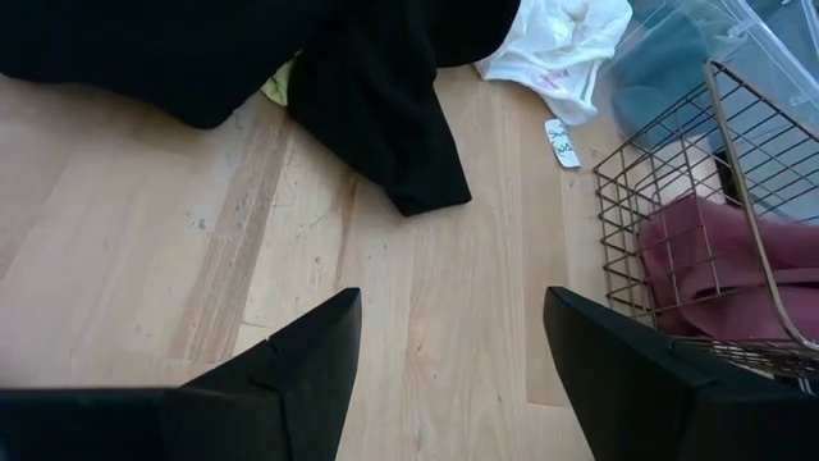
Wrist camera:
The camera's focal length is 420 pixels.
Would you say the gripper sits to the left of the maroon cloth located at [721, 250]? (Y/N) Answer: Y
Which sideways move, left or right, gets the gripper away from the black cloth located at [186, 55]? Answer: right
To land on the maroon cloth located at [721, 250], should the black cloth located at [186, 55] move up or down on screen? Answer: down
